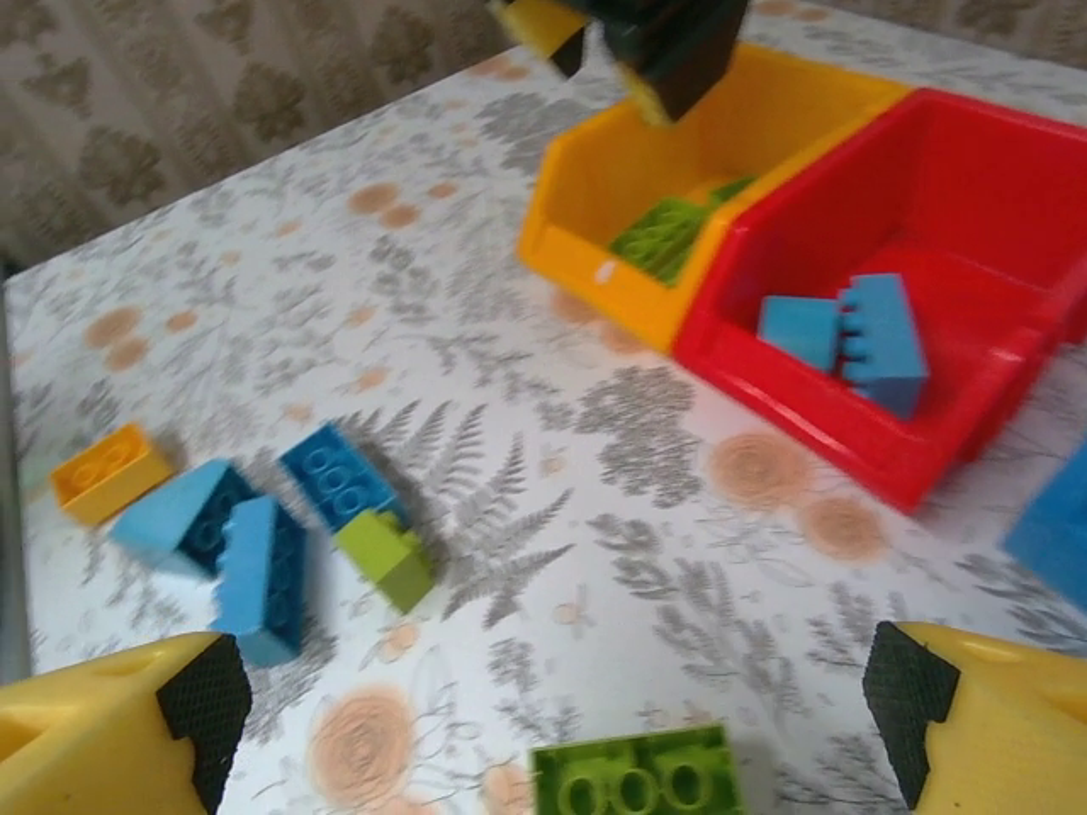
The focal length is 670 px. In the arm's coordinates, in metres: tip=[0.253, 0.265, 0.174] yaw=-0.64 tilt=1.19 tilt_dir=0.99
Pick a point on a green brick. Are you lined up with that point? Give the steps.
Green brick: pixel (634, 781)
Going straight down, the gripper lands: below the picture
Offset right in the picture ≈ 0.002 m
Offset up in the picture ≈ 0.016 m
Picture right, in the arm's axes = (cos(yaw), sin(yaw)) = (cos(-0.64), sin(-0.64)) = (0.802, -0.597)
Picture up, in the arm's axes = (-sin(yaw), cos(yaw)) = (0.597, 0.802)
Move = offset right × picture right + offset up × picture up = 0.002 × (0.802, -0.597) + 0.016 × (0.597, 0.802) = (0.011, 0.012) m
New position = tip + move = (0.253, 0.265) + (0.011, 0.012) = (0.264, 0.277) m
Length of the move = √(0.011² + 0.012²) = 0.016 m
Lined up (within 0.02 m)? 0.016 < 0.02, so yes
